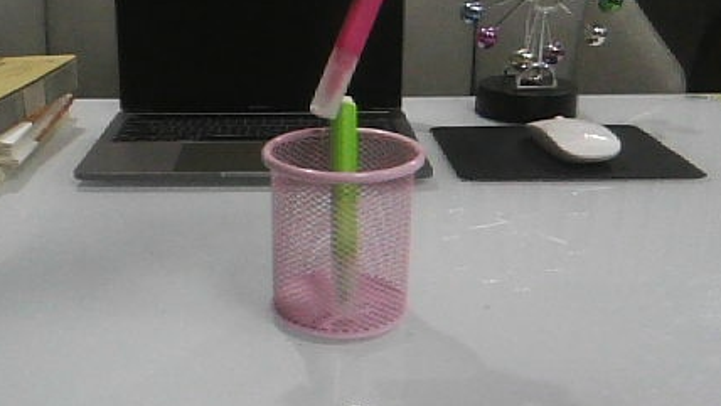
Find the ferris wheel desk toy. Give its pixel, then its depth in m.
(511, 5), 1.123 m
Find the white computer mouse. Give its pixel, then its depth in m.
(582, 140), 0.731 m
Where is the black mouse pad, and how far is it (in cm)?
(548, 149), 73.8 cm
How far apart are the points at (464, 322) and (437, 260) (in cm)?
8.8
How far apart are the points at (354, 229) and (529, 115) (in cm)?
48.9
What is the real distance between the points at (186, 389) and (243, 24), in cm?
54.3
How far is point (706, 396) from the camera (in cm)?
41.4
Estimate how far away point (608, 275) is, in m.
0.544
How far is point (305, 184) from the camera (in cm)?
42.7
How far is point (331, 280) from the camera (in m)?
0.446
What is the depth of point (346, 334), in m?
0.458
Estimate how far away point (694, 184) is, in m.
0.696
